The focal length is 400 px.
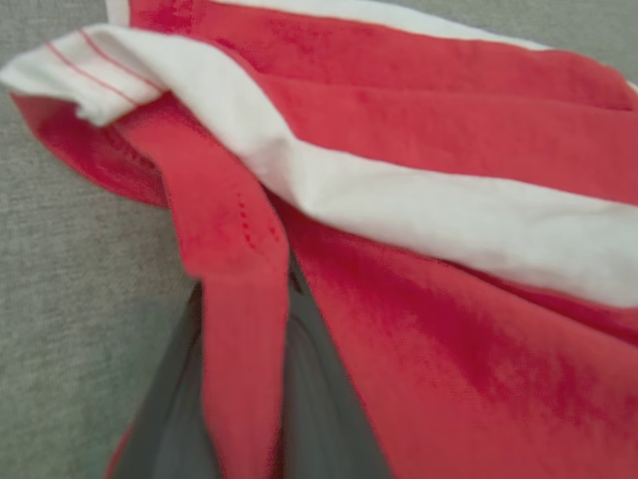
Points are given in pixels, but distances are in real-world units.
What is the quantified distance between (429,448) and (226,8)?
0.12 m

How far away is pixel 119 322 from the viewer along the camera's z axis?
0.248 ft

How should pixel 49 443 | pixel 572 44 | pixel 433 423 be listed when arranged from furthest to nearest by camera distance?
pixel 572 44, pixel 433 423, pixel 49 443

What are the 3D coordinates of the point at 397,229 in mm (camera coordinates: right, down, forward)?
(17, -2, 95)

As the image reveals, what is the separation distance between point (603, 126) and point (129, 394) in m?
0.14

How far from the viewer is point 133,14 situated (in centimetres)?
8.8

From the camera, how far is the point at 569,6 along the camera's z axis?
0.653 ft

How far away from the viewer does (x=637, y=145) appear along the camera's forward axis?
0.412ft

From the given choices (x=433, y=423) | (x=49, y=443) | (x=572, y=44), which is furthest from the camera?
(x=572, y=44)

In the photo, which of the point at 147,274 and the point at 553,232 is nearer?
the point at 147,274

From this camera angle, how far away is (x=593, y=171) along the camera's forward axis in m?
0.12

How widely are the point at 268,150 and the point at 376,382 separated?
0.179 ft

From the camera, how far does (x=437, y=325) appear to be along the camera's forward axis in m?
0.10

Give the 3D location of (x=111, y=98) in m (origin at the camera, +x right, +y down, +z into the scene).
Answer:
(-0.044, -0.030, 0.077)

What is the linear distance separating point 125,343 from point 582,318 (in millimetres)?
108

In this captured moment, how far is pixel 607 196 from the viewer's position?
12.1cm

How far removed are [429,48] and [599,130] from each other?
5.2cm

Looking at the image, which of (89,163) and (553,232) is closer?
(89,163)

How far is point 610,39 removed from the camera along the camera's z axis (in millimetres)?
201

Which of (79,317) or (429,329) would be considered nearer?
(79,317)

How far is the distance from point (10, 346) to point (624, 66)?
0.25 meters

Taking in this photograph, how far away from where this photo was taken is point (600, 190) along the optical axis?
120mm

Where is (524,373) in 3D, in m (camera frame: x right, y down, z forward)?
(0.045, 0.029, 0.099)
